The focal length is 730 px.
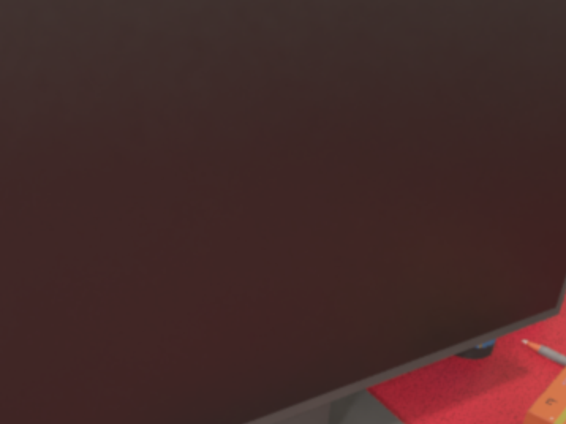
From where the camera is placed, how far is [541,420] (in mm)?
580

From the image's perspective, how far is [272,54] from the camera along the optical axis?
0.403 meters

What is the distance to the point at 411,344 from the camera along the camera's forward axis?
1.960ft

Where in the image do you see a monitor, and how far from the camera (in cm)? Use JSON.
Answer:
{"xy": [222, 190], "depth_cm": 42.1}

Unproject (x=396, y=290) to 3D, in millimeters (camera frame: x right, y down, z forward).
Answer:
(82, 58, 555)

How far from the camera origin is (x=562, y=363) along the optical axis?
76.1 cm

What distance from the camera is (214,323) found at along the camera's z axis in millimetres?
462

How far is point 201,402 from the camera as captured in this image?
487 mm

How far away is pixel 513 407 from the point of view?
69.9 centimetres

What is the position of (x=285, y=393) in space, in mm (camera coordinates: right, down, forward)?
(1, 132, 533)

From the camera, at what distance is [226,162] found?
415mm
